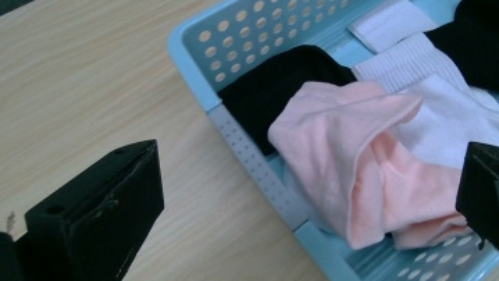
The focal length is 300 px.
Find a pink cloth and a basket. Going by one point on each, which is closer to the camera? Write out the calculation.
Pink cloth: at (378, 194), depth ≈ 19.0 cm
Basket: at (295, 10), depth ≈ 24.5 cm
Compare the depths: 19.0 < 24.5
Closer: pink cloth
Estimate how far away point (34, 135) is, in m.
0.258
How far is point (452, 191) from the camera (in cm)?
17.9
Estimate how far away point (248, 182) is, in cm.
23.8
